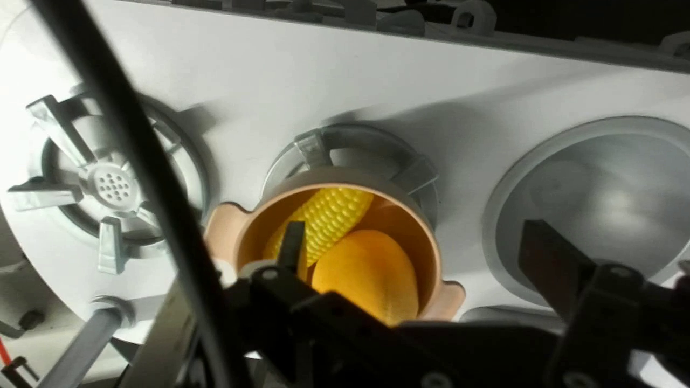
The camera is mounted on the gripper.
> If you measured straight from the yellow maize @ (339, 215) to the point at (533, 61) with a ruler, what would you get?
0.152 m
> Of the two, the point at (190, 22) and the point at (165, 320), which one is farther back?
the point at (190, 22)
> Kindly provide the distance between the point at (584, 96) and the point at (165, 320).
0.267 m
> Camera-to-yellow maize @ (339, 215) range?
0.228 m
> Estimate the real-world distance between the point at (321, 101) and the point at (190, 22).
0.093 m
